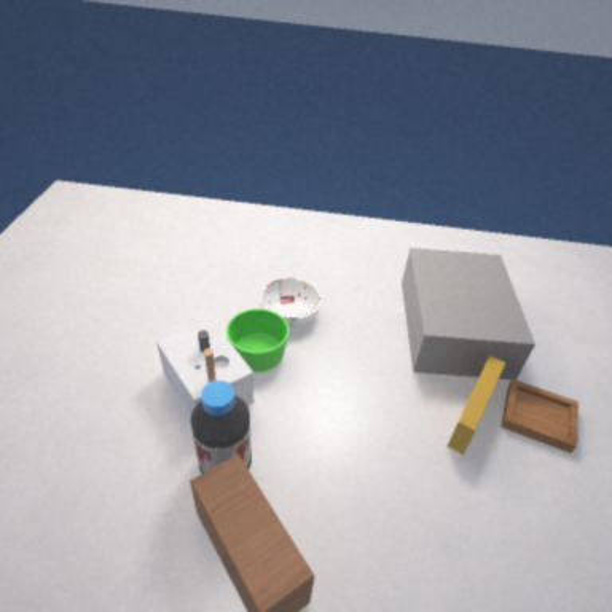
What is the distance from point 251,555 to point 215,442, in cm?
10.2 centimeters
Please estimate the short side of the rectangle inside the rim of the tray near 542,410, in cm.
5.3 centimeters
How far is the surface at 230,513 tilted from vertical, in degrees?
90 degrees
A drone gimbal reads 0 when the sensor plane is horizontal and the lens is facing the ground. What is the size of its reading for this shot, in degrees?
47 degrees
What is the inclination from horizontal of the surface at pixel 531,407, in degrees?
0 degrees
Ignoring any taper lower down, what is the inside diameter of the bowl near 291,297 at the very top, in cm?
8.0 centimeters
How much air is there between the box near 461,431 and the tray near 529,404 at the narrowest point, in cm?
1.7 centimeters
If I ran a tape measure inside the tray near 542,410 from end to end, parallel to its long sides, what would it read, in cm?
6.5 centimeters
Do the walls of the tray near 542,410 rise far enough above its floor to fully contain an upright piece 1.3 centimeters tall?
nope
